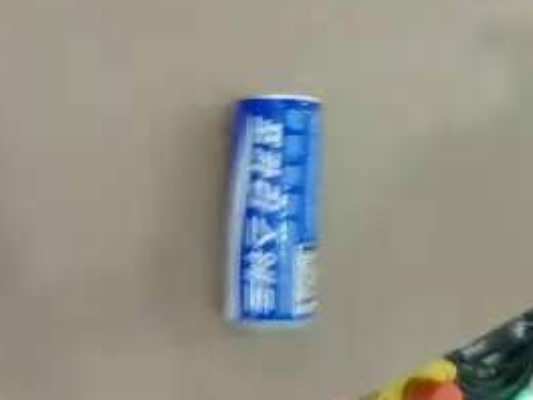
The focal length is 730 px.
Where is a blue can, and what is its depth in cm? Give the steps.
Position in the image: (271, 271)
Opposite edges: (270, 326), (277, 96)
Apparent span = √((277 − 270)² + (326 − 96)²) = 230 px
Actual span ≈ 13.3 cm
Depth = focal length × actual span ÷ apparent span = 730 × 13.3 ÷ 230 = 42.2 cm
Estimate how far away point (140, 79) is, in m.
0.422
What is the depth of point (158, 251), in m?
0.430
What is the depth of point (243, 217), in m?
0.422
